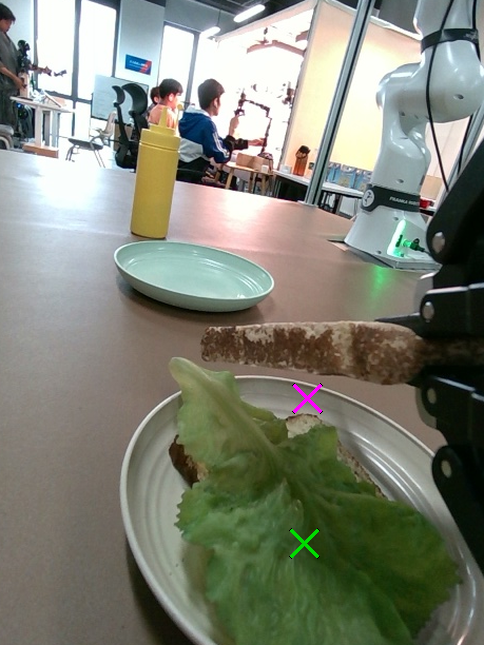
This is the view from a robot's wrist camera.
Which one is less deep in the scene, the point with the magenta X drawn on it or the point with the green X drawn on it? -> point with the green X drawn on it
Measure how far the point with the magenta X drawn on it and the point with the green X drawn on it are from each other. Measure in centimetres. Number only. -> 13.9
